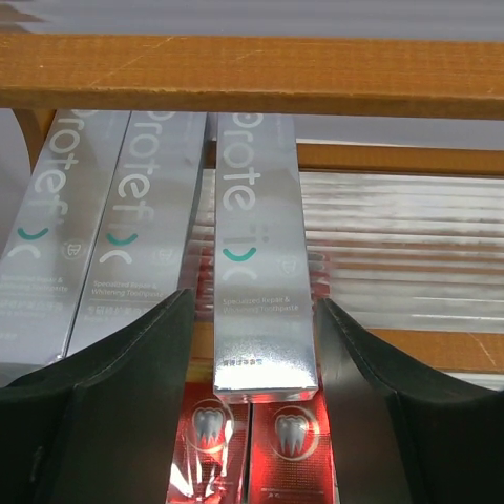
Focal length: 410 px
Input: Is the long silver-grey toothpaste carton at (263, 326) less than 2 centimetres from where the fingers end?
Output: no
